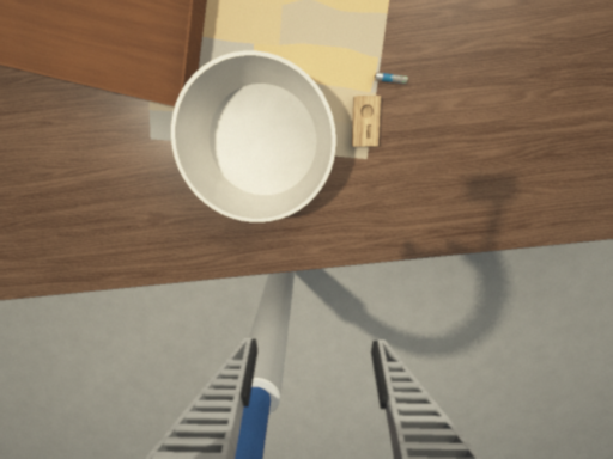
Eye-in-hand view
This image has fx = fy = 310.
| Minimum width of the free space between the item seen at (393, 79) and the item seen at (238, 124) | 0.092 m |
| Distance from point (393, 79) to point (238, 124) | 0.227 m |
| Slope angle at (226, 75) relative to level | 77 deg |
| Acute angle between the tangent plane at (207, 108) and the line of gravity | 17 deg |
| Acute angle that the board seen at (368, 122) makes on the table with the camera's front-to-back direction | 3 deg |
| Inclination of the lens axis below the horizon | 74 deg |
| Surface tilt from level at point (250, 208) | 78 deg |
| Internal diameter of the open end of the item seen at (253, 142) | 0.195 m |
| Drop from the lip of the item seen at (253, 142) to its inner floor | 0.080 m |
